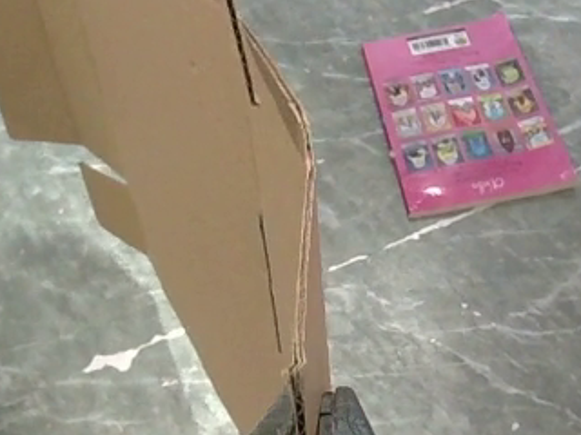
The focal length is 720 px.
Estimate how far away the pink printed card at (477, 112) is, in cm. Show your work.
Physical size ≈ 13.2 cm
Edge pixels: (388, 137), (542, 95)
Apparent size = √((542 - 388)² + (137 - 95)²) = 160 px
Distance from the camera = focal length · physical size / apparent size = 720 · 13.2 / 160 = 59.4 cm
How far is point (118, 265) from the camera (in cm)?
53.4
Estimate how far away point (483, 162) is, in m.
0.552
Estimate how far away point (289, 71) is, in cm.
63.0
